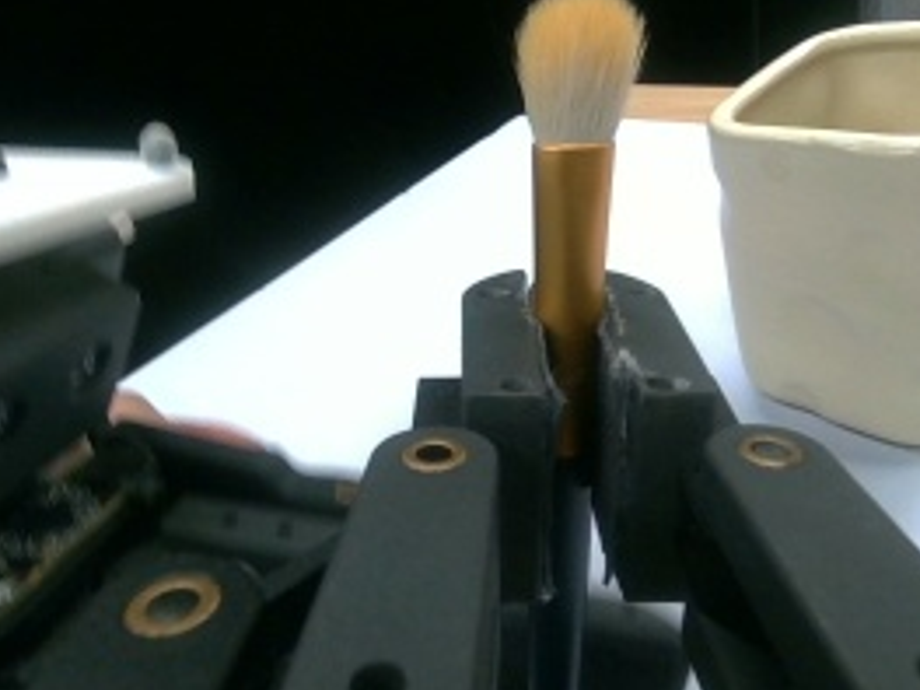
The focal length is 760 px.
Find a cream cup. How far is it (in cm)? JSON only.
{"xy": [893, 218], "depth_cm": 19.3}
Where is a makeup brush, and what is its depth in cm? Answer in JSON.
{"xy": [571, 204], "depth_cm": 9.8}
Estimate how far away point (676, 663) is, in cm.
10.6
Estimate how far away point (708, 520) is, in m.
0.07
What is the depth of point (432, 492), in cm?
7.1
